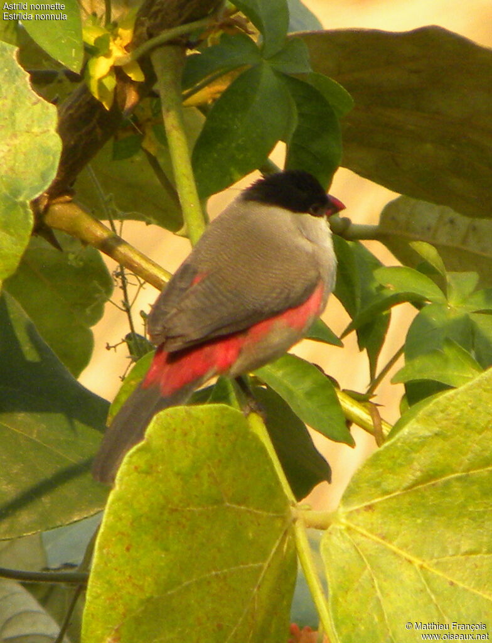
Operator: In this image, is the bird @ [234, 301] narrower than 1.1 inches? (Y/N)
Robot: N.
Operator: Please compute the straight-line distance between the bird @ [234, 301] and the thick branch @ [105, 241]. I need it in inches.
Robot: About 2.6 inches.
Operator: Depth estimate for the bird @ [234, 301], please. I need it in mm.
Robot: About 443 millimeters.
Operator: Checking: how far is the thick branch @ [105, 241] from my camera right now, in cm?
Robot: About 39.0 centimeters.
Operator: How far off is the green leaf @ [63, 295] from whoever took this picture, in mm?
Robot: About 476 millimeters.
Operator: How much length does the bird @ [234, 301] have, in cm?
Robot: About 11.5 centimeters.
